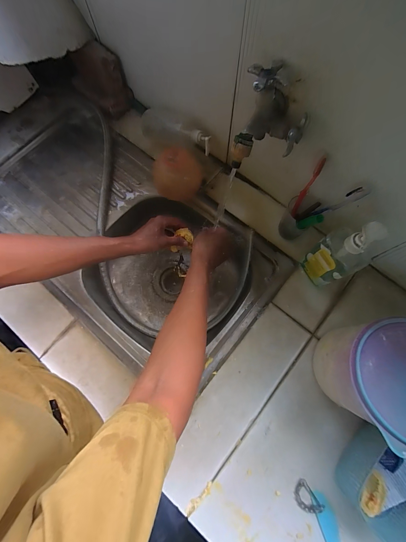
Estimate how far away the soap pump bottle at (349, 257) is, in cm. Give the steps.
Endpoints: (301, 266), (387, 233)
Real span ≈ 16.6 cm
Apparent span = √((387 − 301)² + (266 − 233)²) = 92 px
Focal length ≈ 240 px
Depth = focal length × real span / apparent span = 240 × 16.6 / 92 = 43.3 cm
